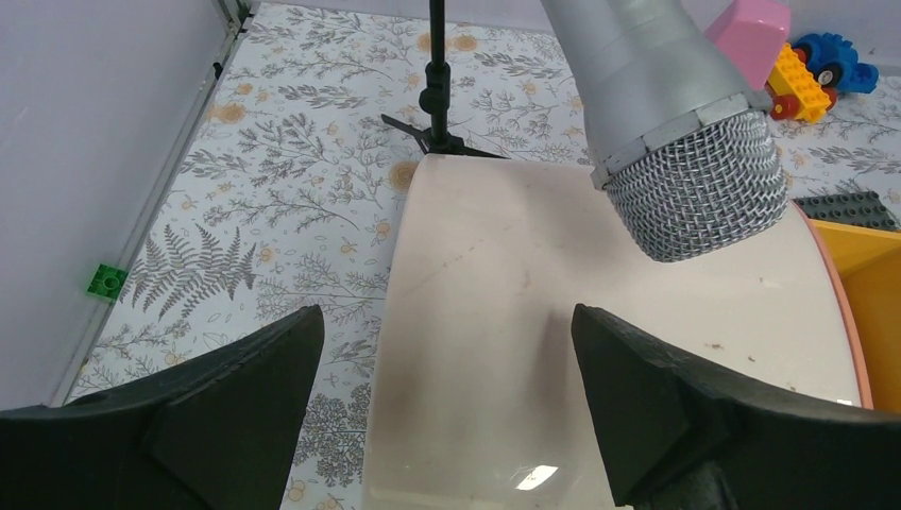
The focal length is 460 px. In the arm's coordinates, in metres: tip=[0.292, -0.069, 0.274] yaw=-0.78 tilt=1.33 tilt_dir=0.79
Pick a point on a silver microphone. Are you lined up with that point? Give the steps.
Silver microphone: pixel (690, 175)
Spot straight below the gripper: (445, 329)
Offset right in the image ≈ 0.061 m
Offset up in the image ≈ 0.021 m
Image right, in the arm's axes = (cos(yaw), sin(yaw)) = (cos(-0.78), sin(-0.78)) = (0.711, -0.703)
Image up, in the arm's axes = (-sin(yaw), cos(yaw)) = (0.703, 0.711)
Move = offset right × image right + offset up × image up = 0.061 × (0.711, -0.703) + 0.021 × (0.703, 0.711) = (0.058, -0.028) m
Goal = tip + move = (0.292, -0.069) + (0.058, -0.028) = (0.350, -0.097) m
Distance to move = √(0.058² + (-0.028)²) = 0.064 m
Lined up (within 0.02 m)? 0.064 ≥ 0.02, so no
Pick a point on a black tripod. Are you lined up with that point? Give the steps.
Black tripod: pixel (436, 140)
Spot straight below the gripper: (445, 329)
Offset right in the image ≈ -0.009 m
Offset up in the image ≈ 0.221 m
Image right, in the arm's axes = (cos(yaw), sin(yaw)) = (cos(-0.78), sin(-0.78)) = (0.711, -0.703)
Image up, in the arm's axes = (-sin(yaw), cos(yaw)) = (0.703, 0.711)
Move = offset right × image right + offset up × image up = -0.009 × (0.711, -0.703) + 0.221 × (0.703, 0.711) = (0.149, 0.163) m
Goal = tip + move = (0.292, -0.069) + (0.149, 0.163) = (0.441, 0.094) m
Distance to move = √(0.149² + 0.163²) = 0.221 m
Lined up (within 0.02 m)? 0.221 ≥ 0.02, so no
